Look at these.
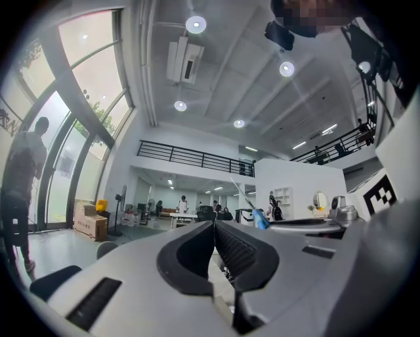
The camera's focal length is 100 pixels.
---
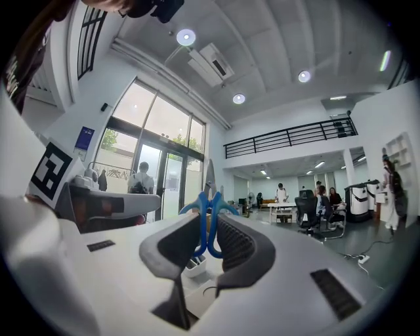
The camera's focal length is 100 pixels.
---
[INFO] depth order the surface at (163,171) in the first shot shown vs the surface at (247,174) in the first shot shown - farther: The surface at (247,174) in the first shot shown.
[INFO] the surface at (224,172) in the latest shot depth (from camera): 4.8 metres.
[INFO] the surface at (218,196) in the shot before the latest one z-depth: 6.3 metres.
